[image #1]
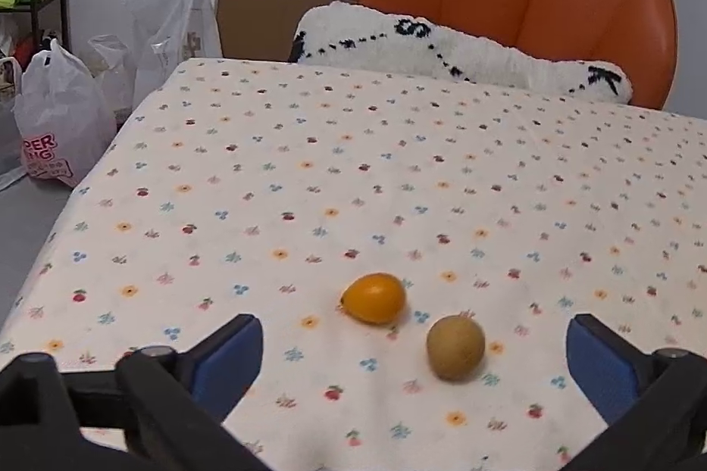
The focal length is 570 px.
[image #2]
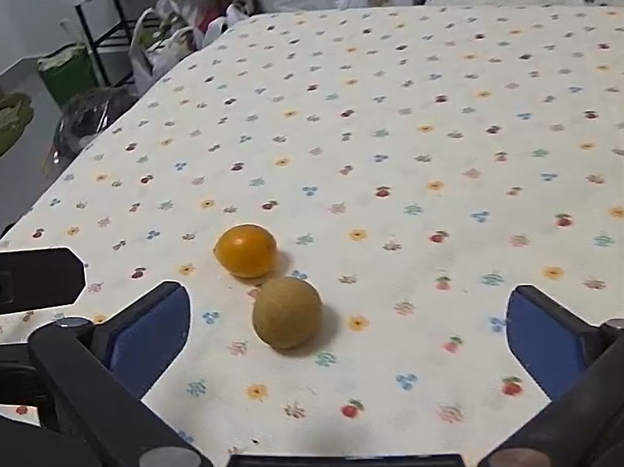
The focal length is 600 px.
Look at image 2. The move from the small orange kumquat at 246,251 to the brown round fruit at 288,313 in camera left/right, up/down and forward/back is 21 mm to the right, 17 mm down and 35 mm back.
